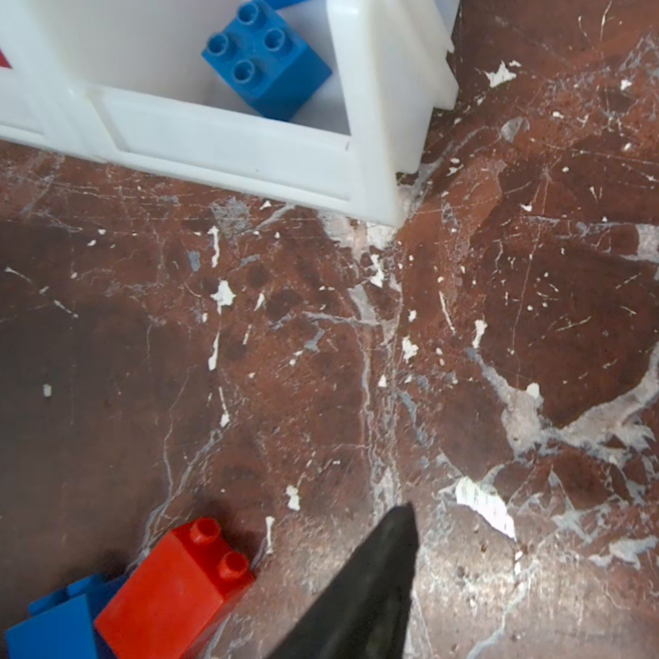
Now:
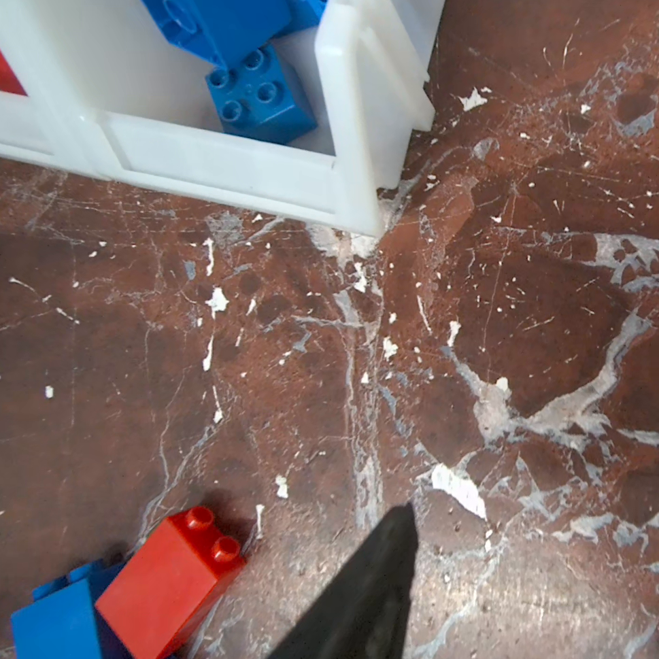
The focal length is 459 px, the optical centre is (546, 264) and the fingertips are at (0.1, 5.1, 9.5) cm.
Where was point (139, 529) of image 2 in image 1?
[142, 540]
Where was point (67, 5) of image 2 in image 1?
out of view
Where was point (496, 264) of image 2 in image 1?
[527, 257]
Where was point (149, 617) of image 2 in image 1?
[152, 637]
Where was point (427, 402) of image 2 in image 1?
[450, 409]
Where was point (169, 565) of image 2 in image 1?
[173, 580]
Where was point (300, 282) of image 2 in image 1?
[312, 275]
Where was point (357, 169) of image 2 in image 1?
[374, 149]
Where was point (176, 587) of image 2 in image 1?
[180, 604]
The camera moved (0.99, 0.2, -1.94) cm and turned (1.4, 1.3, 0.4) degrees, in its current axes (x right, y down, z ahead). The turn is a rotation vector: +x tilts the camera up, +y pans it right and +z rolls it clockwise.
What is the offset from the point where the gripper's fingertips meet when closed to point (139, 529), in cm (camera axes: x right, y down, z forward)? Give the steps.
Match in image 1: (142, 540)
Lens distortion: small
Without the rotation = (142, 540) rotated by (-1.4, -1.3, -0.4) degrees = (119, 564)
Disparity in y = 564 - 529 = 35 px
Pixels from centre = 564 - 264 = 300 px
Depth = (focal length * move down - pixels from centre * move ahead) / disparity = (459 * 0.2 - 300 * (-1.94)) / 35 = (91.8 - (-582)) / 35 = 673.8 / 35 = 19.3 cm
Right of the camera ≈ -17.2 cm
Down from the camera ≈ 10.4 cm
From the fingertips = (right, down, depth) - fingertips = (-17.2, 10.4, 19.3) - (0.1, 5.1, 9.5) = (-17.3, 5.3, 9.8) cm
Is that point where the fingertips would close? no
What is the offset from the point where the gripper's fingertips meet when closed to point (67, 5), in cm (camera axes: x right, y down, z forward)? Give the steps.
Match in image 1: out of view, so can't triangulate
Estimated depth ≈ 15.6 cm
Right of the camera ≈ -16.3 cm
Down from the camera ≈ -8.3 cm
From the fingertips = (right, down, depth) - fingertips = (-16.3, -8.3, 15.6) - (0.1, 5.1, 9.5) = (-16.4, -13.4, 6.1) cm
Is that point where the fingertips would close? no
